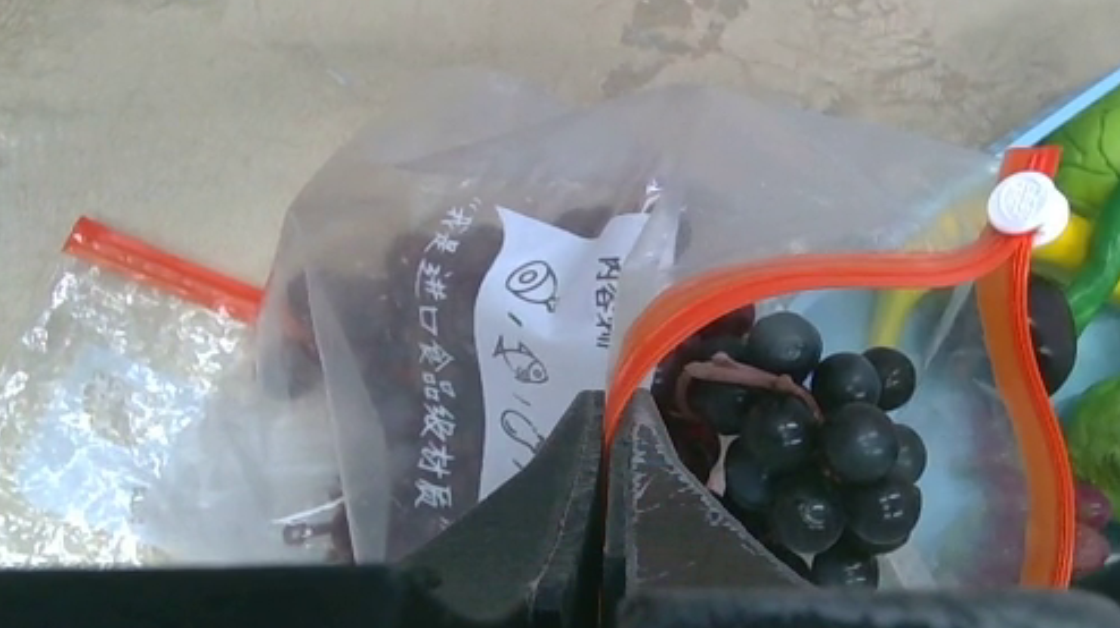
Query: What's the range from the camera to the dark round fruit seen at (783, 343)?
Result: 213 mm
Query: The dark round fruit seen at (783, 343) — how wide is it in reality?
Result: 18 mm
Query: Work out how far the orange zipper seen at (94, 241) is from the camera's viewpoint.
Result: 292 mm
